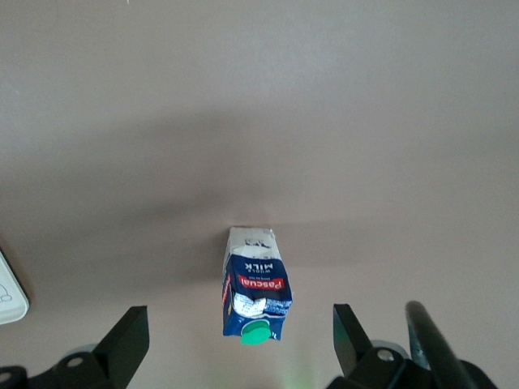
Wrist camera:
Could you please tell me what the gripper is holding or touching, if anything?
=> Nothing
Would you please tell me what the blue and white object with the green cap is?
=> A small drink carton
gripper pushed 40 cm where it points... still short of the milk at x=255, y=296? Answer yes or no.
=> No.
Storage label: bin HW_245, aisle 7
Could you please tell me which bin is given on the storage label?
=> HW_245
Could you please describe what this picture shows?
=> A small blue and white carton with a green cap lies on a plain greyish surface, with black gripper parts along the bottom edge and part of a white object at the left edge.
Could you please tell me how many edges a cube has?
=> 12 edges
